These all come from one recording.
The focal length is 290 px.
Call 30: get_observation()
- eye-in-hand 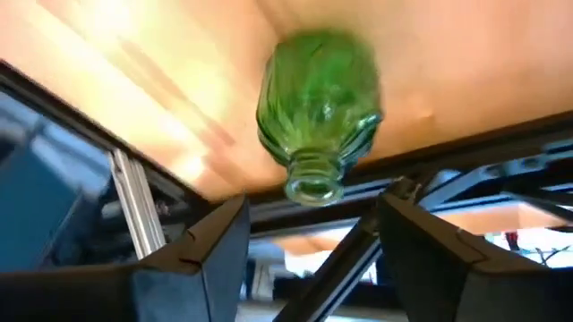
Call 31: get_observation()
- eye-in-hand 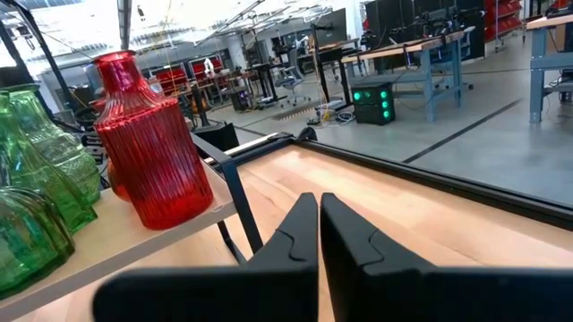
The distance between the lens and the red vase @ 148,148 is 19.7 cm.
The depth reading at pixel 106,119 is 19.7 cm.
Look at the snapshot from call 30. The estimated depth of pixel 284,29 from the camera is 16.3 cm.
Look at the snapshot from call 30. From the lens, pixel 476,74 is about 17.4 cm away.
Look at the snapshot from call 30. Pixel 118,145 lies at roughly 24.2 cm from the camera.
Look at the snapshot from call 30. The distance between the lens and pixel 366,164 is 24.6 cm.
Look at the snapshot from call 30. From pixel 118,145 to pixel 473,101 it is 27.0 cm.
